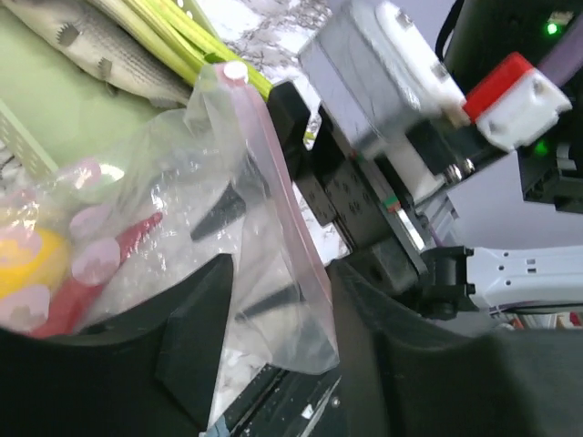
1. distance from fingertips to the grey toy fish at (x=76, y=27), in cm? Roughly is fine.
31 cm
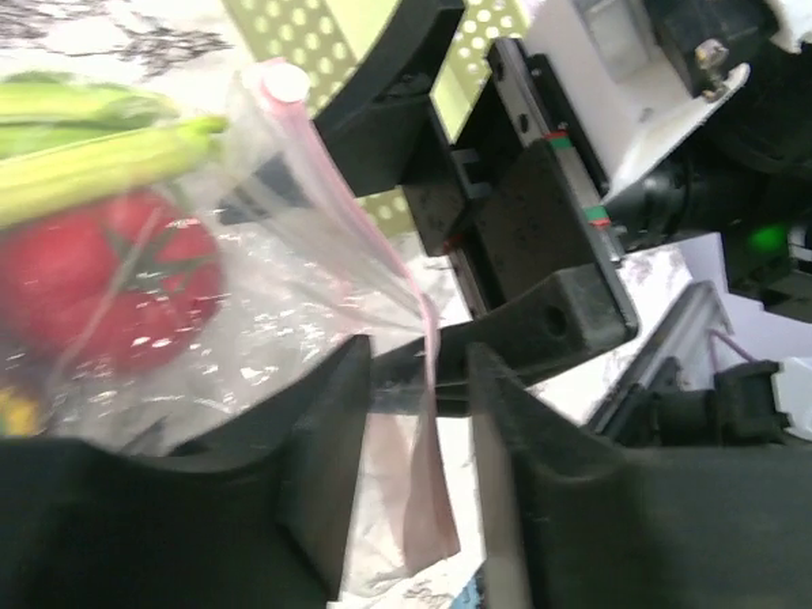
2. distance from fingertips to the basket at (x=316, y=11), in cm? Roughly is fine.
23 cm
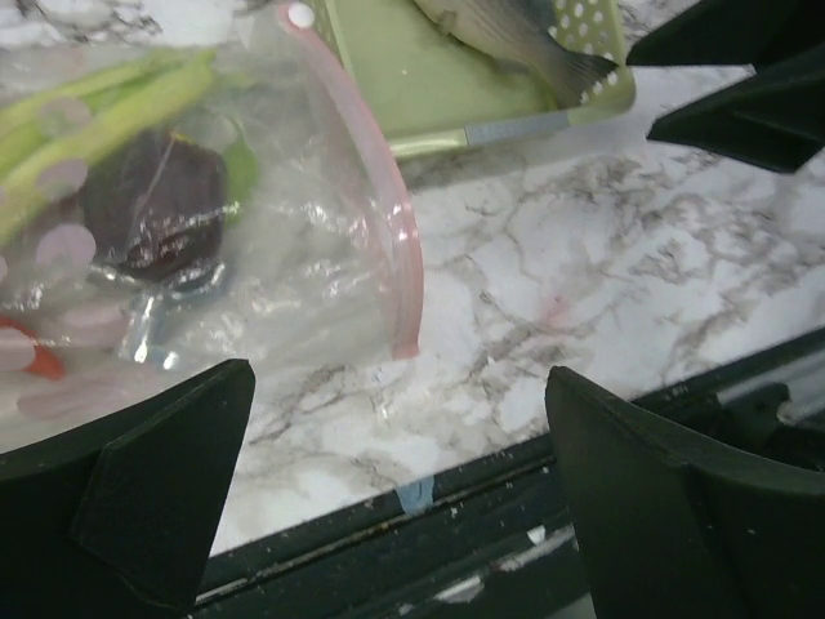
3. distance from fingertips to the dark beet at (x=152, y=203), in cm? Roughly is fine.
17 cm
